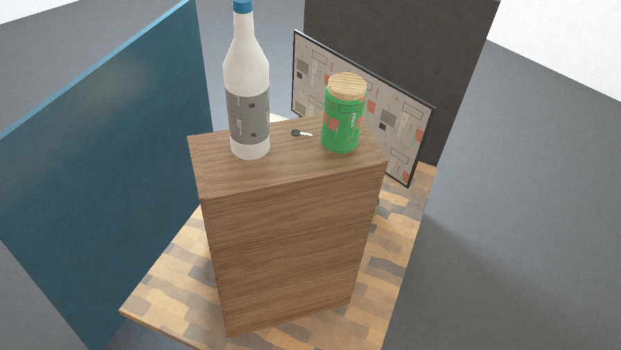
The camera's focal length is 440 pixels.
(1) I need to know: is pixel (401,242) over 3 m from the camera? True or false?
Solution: false
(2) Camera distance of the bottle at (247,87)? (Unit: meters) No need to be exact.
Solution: The camera sees the bottle at (247,87) at a depth of 0.7 m.
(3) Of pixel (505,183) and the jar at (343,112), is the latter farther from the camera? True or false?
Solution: false
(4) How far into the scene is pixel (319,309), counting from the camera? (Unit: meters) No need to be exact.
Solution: Pixel (319,309) appears at a camera distance of 1.3 m.
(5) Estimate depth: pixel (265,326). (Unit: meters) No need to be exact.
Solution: Pixel (265,326) has a depth from the camera of 1.2 m.
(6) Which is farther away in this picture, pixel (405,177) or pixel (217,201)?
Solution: Checking pixel (405,177) against pixel (217,201), the farther from the camera turns out to be pixel (405,177).
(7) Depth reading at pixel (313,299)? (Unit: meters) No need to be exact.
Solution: Relative to the camera, pixel (313,299) sits at a depth of 1.2 m.
